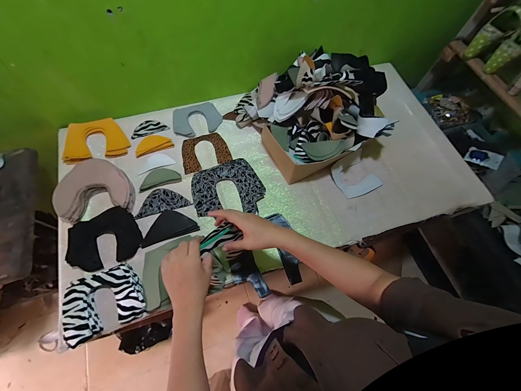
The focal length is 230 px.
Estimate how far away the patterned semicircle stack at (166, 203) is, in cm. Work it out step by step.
Edge pixels: (134, 217), (191, 202)
Physical size ≈ 16.6 cm
Size in pixels = √((191 - 134)² + (217 - 202)²) = 59 px
Depth = focal length · physical size / size in pixels = 230 · 16.6 / 59 = 64.7 cm
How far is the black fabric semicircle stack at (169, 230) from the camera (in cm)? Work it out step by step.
Edge pixels: (140, 245), (199, 226)
Physical size ≈ 16.6 cm
Size in pixels = √((199 - 140)² + (245 - 226)²) = 62 px
Depth = focal length · physical size / size in pixels = 230 · 16.6 / 62 = 61.6 cm
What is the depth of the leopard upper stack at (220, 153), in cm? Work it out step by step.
Edge pixels: (182, 160), (228, 147)
Physical size ≈ 15.0 cm
Size in pixels = √((228 - 182)² + (160 - 147)²) = 48 px
Depth = focal length · physical size / size in pixels = 230 · 15.0 / 48 = 71.9 cm
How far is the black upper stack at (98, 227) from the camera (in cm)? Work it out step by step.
Edge pixels: (65, 259), (138, 226)
Physical size ≈ 20.4 cm
Size in pixels = √((138 - 65)² + (259 - 226)²) = 80 px
Depth = focal length · physical size / size in pixels = 230 · 20.4 / 80 = 58.6 cm
